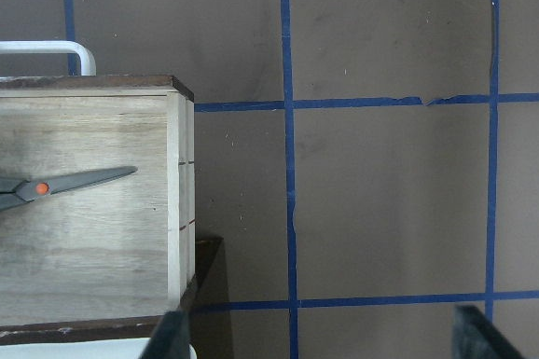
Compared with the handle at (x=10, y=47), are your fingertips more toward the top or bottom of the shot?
bottom
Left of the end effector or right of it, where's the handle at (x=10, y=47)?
left
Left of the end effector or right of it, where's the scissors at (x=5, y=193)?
left
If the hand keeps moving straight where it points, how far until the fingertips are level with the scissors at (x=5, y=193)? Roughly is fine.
about 22 centimeters
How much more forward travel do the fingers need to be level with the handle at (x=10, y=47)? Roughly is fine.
about 20 centimeters
